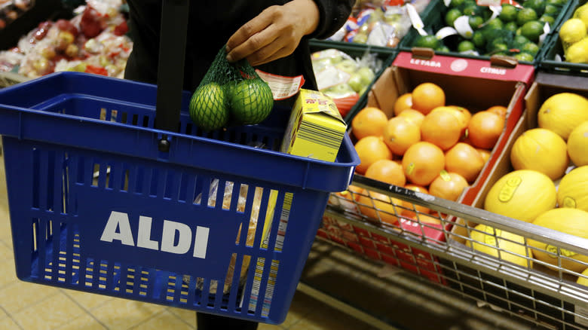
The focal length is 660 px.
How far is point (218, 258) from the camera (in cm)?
84.3
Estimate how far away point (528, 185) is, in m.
1.306
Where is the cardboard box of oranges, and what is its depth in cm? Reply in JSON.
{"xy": [433, 142], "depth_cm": 147.1}
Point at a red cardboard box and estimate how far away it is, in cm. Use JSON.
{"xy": [460, 93], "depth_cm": 165.7}
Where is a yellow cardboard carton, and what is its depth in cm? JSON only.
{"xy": [314, 127], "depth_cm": 83.8}
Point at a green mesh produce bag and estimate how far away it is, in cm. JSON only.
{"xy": [230, 96], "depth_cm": 89.8}
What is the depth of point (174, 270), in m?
0.851
